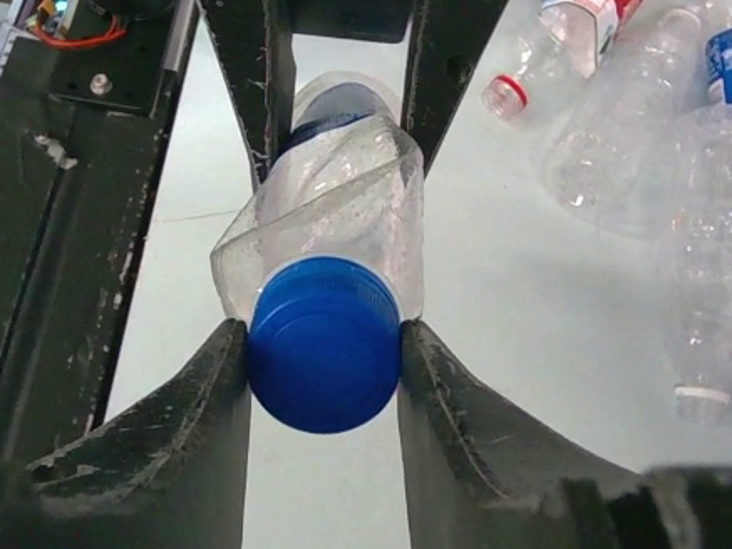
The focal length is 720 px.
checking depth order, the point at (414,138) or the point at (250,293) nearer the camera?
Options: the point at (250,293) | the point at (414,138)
the point at (250,293)

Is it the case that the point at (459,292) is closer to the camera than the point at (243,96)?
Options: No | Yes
No

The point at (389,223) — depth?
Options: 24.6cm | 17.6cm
17.6cm

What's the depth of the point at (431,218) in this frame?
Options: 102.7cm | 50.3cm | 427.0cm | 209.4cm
50.3cm

